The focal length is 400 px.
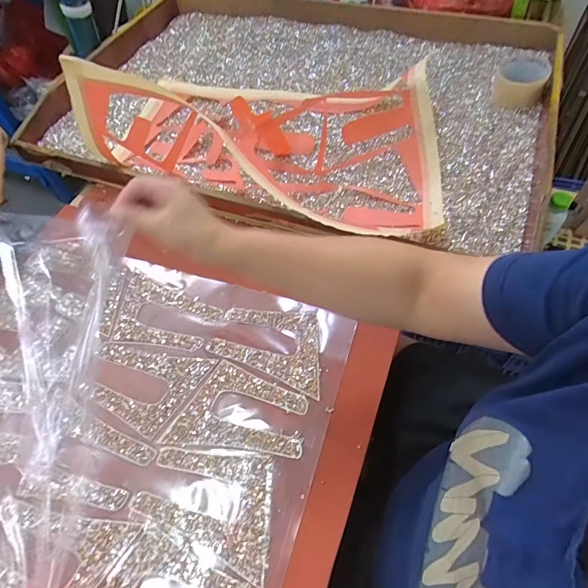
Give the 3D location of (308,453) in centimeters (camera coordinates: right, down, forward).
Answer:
(1.7, 18.1, 45.7)

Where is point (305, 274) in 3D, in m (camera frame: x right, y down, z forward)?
(0.011, -0.019, 0.406)

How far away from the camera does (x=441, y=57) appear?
0.81 m

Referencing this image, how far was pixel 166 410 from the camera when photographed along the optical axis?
1.615ft

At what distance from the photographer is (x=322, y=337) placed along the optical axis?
20.63 inches

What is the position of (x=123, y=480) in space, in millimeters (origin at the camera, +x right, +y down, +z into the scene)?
(-191, 208, 452)

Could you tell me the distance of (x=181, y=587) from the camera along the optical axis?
39.5cm

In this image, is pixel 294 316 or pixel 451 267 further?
pixel 294 316

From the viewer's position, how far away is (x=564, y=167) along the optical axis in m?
1.44

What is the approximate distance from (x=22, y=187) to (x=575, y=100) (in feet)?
6.69

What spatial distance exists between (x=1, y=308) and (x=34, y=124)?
15.20 inches

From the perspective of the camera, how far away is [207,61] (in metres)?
0.93

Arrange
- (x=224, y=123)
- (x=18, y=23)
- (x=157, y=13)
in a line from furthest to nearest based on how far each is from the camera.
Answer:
(x=18, y=23), (x=157, y=13), (x=224, y=123)

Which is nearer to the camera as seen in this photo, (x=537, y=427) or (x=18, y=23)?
(x=537, y=427)

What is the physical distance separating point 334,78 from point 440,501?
2.640ft

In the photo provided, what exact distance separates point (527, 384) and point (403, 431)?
0.950ft

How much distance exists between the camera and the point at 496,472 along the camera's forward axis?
272mm

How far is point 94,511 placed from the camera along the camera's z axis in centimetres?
43.5

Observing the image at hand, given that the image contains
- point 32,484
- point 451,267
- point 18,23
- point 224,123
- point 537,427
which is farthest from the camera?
point 18,23

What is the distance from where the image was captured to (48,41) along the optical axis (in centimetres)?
169.0

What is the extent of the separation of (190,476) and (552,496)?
1.157 ft

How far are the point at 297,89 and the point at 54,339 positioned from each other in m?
0.65
